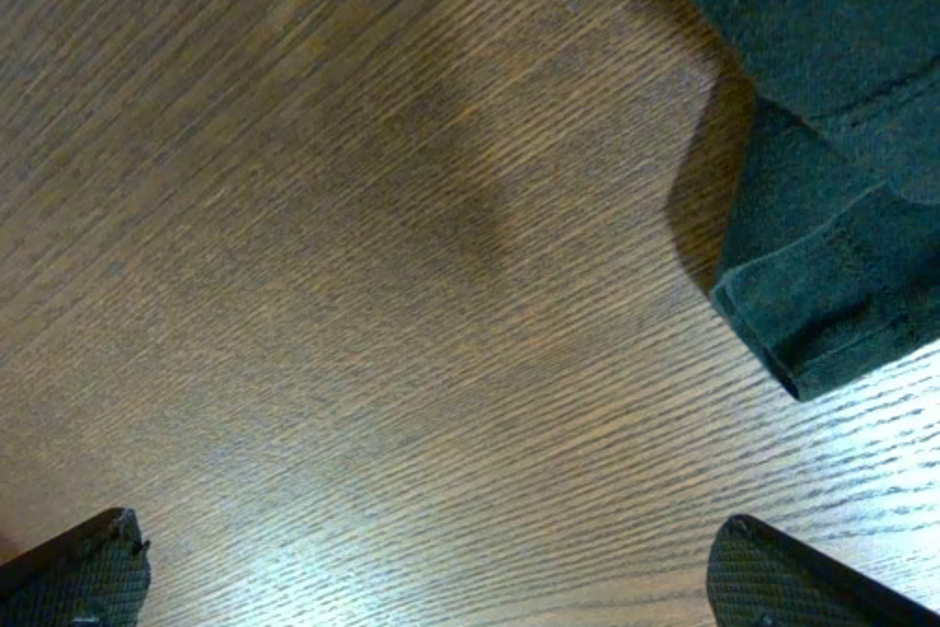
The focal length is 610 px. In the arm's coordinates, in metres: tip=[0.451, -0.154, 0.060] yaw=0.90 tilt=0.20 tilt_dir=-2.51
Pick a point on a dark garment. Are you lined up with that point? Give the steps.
Dark garment: at (873, 264)
Spot straight below the gripper: (476, 365)
Offset right in the image ≈ 0.081 m
Offset up in the image ≈ 0.033 m
Image right, in the arm's axes = (cos(yaw), sin(yaw)) = (cos(0.90), sin(0.90)) = (0.622, 0.783)
Image up, in the arm's axes = (-sin(yaw), cos(yaw)) = (-0.783, 0.622)
Move = offset right · image right + offset up · image up = 0.081 · (0.622, 0.783) + 0.033 · (-0.783, 0.622) = (0.025, 0.084) m
Goal = tip + move = (0.451, -0.154) + (0.025, 0.084) = (0.476, -0.070) m
Length of the move = √(0.025² + 0.084²) = 0.088 m
Lined up (within 0.02 m)? 0.088 ≥ 0.02, so no
